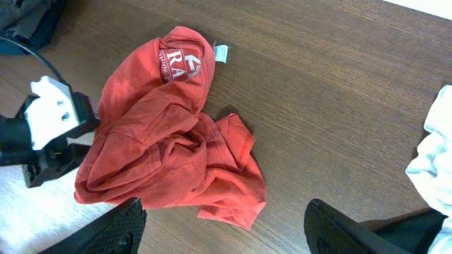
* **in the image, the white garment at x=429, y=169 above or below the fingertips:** above
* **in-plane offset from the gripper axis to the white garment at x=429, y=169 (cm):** right: 28, down: 11
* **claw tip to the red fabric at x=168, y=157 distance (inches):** 9
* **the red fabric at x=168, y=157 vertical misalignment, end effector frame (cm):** down: 10
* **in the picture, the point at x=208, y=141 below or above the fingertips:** above
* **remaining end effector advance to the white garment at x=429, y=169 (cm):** 18
